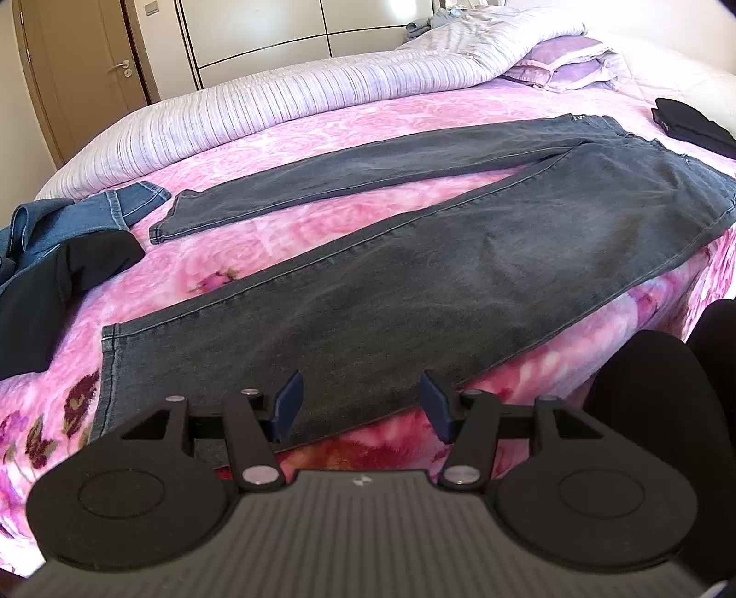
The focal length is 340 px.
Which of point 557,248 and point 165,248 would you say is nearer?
point 557,248

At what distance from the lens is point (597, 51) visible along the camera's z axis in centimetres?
78.7

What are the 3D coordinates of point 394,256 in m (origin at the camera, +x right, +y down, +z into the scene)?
(0.022, -0.036, 0.288)

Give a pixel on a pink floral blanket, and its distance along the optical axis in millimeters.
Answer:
(368, 123), 665 millimeters

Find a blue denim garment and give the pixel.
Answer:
(77, 212)

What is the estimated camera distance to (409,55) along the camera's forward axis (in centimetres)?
86.3

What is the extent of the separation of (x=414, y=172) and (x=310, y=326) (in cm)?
28.9

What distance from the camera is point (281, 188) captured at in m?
0.46

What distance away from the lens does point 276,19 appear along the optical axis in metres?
1.42

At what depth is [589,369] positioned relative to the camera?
21.3 cm

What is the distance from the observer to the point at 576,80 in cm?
85.5

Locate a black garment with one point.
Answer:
(41,299)

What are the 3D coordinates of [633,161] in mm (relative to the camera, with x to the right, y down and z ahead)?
(421, -217, 384)

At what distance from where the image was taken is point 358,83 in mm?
752

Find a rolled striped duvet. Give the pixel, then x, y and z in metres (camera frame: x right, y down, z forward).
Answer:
[275,106], at (-0.223, -0.465, 0.708)

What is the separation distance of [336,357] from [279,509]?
16.9cm

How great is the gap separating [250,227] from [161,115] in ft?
2.03

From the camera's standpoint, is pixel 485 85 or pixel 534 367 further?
pixel 485 85

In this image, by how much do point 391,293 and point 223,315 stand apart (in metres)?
0.14

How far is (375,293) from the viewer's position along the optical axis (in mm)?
258

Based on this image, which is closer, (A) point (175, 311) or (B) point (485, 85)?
(A) point (175, 311)
